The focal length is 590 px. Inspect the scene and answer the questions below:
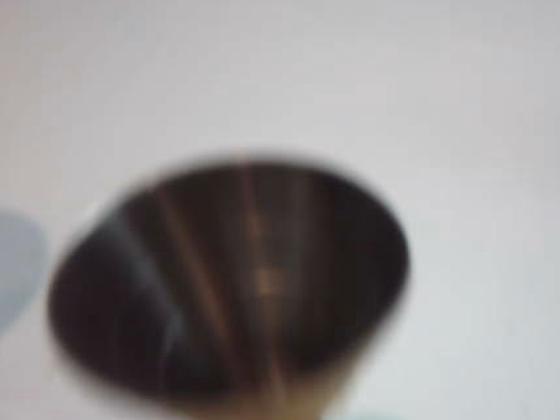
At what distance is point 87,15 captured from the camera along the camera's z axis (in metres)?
0.39

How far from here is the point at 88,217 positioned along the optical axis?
260 mm

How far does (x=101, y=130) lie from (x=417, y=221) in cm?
16.2

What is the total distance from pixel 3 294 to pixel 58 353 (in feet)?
0.13

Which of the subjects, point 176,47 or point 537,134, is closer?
point 537,134

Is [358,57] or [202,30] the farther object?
[202,30]

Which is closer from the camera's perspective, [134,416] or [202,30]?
[134,416]

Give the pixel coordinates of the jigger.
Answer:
[244, 286]

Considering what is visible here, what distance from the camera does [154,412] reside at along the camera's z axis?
0.19 metres

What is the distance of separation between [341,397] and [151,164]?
145 millimetres

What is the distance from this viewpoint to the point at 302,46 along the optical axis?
349mm

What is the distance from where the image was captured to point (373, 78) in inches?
12.59

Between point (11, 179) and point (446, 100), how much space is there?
0.687 ft

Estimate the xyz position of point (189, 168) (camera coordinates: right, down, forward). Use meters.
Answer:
(-0.041, -0.019, 0.277)

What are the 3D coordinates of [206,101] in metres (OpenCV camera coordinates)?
(-0.037, -0.056, 0.315)

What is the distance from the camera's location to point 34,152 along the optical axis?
295 millimetres

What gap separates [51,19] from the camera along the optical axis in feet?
1.28

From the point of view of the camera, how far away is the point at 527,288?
0.21 metres
